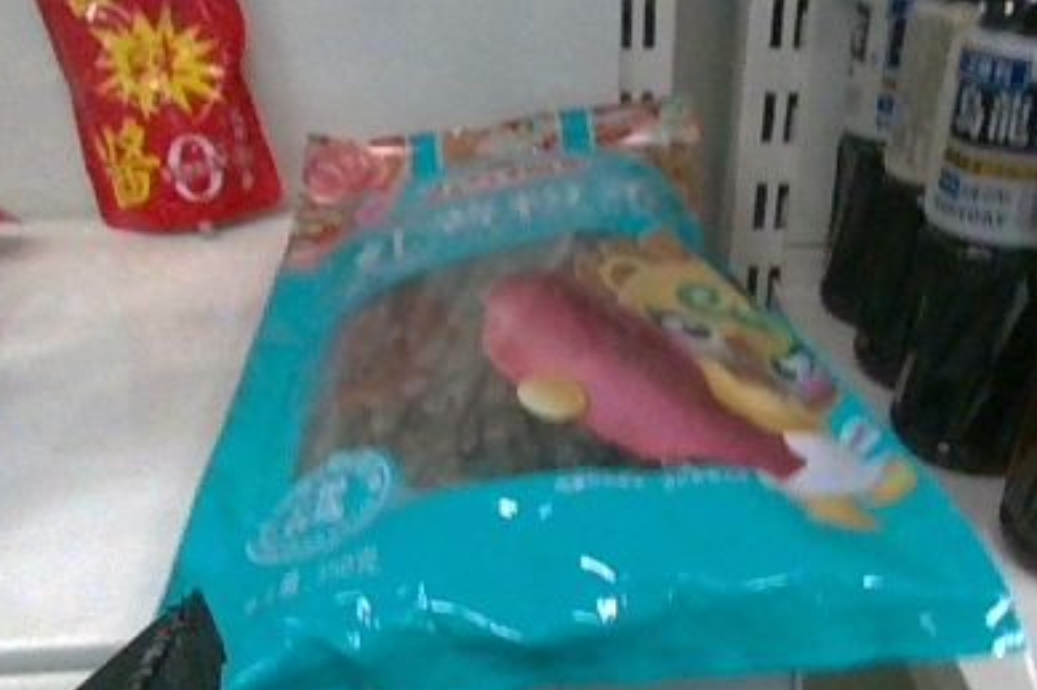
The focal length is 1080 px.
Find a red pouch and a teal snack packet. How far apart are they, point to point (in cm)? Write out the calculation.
Red pouch: pixel (147, 78), depth ~ 51.8 cm
Teal snack packet: pixel (561, 435), depth ~ 29.1 cm
Gap across the image ~ 25.8 cm
Depth gap = 51.8 - 29.1 = 22.7 cm
Straight-line distance = sqrt(gap across the image**2 + depth gap**2) = sqrt(25.8**2 + 22.7**2) = 34.4 cm
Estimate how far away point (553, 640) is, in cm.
24.9
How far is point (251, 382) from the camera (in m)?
0.37
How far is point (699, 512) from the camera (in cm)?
26.7
